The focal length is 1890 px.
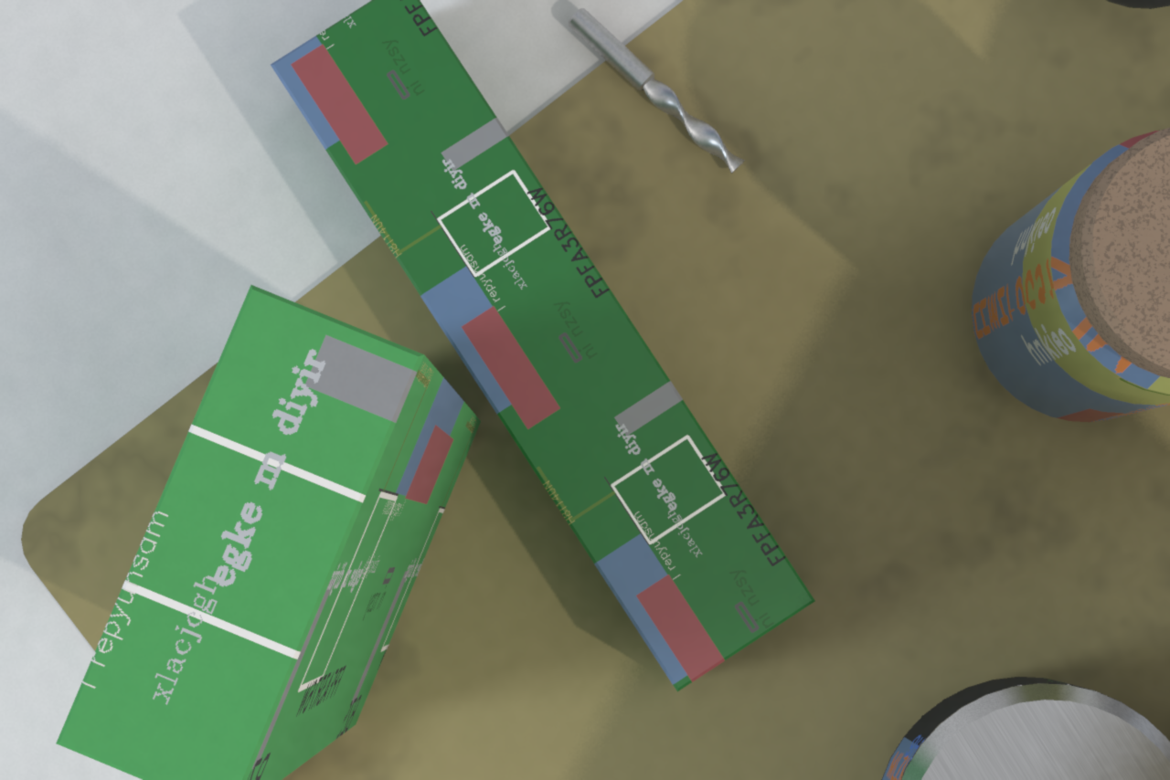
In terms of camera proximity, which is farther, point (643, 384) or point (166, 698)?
point (643, 384)

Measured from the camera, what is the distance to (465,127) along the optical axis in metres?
0.51

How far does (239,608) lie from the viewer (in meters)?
0.35

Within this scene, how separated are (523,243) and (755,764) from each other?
0.527ft

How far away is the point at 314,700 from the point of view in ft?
1.34

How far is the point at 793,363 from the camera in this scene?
1.782 ft

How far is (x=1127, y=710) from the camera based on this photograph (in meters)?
0.50

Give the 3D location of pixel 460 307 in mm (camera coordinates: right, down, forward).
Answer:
(-33, -22, 507)

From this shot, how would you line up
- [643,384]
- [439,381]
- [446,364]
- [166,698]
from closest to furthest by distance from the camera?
[166,698] → [439,381] → [643,384] → [446,364]

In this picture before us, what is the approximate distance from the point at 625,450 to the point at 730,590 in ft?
0.15

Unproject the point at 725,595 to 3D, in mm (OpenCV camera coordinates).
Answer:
(37, 54, 501)

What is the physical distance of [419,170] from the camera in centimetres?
51.1

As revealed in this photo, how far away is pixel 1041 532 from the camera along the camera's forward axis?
53.9 cm

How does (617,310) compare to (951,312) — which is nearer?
(617,310)

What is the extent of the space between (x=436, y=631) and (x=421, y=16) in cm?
17.2

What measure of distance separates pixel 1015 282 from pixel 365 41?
18.5cm

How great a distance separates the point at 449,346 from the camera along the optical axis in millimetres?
544
